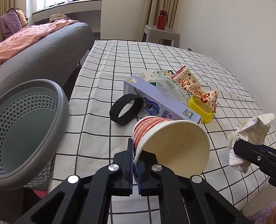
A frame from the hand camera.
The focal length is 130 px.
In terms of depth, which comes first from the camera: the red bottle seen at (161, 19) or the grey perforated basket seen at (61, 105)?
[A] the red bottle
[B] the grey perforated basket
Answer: [B]
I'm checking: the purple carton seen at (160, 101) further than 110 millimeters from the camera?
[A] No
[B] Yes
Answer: [B]
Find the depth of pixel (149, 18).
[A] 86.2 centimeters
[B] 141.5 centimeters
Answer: [B]
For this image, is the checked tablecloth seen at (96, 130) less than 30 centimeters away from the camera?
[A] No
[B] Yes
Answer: [B]
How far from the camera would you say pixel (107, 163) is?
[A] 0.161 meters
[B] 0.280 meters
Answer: [A]
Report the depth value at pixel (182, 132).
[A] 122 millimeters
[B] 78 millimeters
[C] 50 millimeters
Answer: [A]
